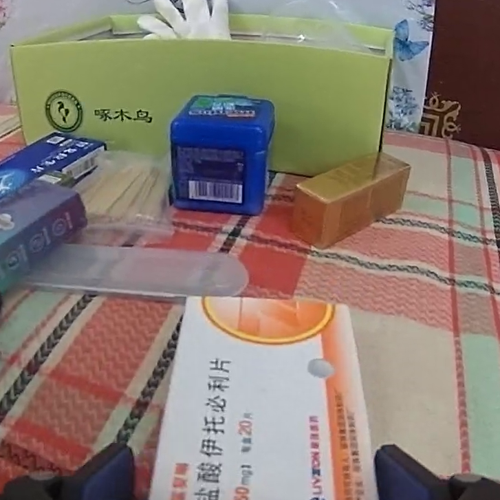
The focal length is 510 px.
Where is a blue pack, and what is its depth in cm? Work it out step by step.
Location: (221, 137)
Endpoints: (171, 148), (268, 157)
Span in pixels = √((268 - 171)² + (157 - 148)²) = 97 px
Actual span ≈ 5.3 cm
Depth = focal length · actual span / span in pixels = 510 · 5.3 / 97 = 27.9 cm
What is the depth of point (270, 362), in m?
0.156
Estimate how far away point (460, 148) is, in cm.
38.6
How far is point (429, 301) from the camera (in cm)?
23.8
